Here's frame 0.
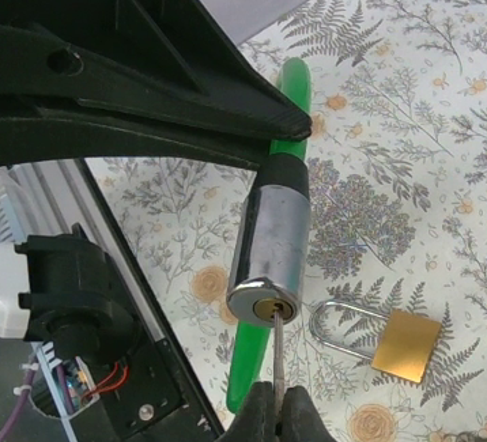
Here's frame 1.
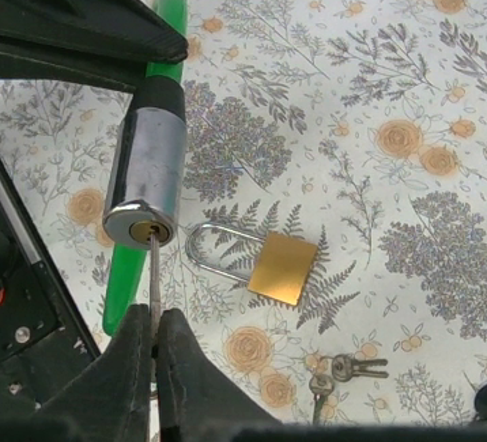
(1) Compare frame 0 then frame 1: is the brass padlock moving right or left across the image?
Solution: left
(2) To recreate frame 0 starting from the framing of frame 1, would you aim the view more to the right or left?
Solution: left
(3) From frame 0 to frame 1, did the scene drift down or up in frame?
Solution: up
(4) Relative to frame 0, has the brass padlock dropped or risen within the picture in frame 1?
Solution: risen
